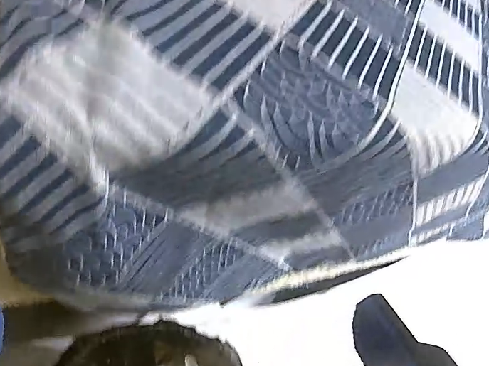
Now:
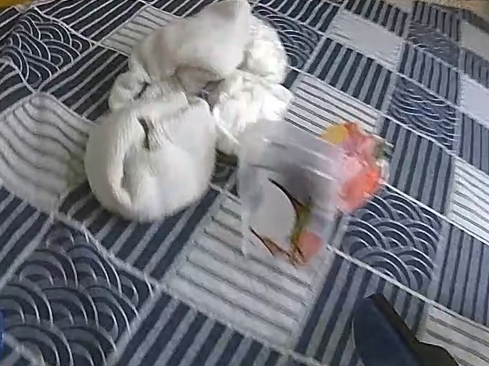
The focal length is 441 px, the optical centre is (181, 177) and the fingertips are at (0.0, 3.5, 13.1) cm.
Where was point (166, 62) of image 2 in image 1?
out of view
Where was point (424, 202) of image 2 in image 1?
[397, 3]
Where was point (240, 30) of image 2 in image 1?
out of view
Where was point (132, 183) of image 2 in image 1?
out of view
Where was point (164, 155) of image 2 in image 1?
out of view
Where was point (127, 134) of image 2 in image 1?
out of view
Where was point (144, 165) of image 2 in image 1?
out of view
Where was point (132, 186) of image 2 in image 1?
out of view
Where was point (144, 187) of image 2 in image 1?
out of view
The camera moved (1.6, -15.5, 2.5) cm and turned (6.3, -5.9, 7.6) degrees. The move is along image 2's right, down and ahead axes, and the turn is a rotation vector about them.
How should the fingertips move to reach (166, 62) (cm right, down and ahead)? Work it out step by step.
Match in image 1: out of view, so can't triangulate
Depth by eye ~ 26.4 cm
Right of the camera ~ -0.9 cm
Down from the camera ~ -7.1 cm
From the fingertips = (right, down, depth) - fingertips = (-0.9, -7.1, 26.4) - (0.0, 3.5, 13.1) = (-0.9, -10.6, 13.3) cm
Would closing now pinch that exact spot? no
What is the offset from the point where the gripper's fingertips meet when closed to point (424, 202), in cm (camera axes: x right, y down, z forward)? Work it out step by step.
Match in image 1: (397, 3)
Lens distortion: too large to triangulate
Depth by eye ~ 28.6 cm
Right of the camera ~ 17.8 cm
Down from the camera ~ 1.8 cm
From the fingertips = (right, down, depth) - fingertips = (17.8, 1.8, 28.6) - (0.0, 3.5, 13.1) = (17.8, -1.7, 15.5) cm
Would closing now pinch that exact spot? no
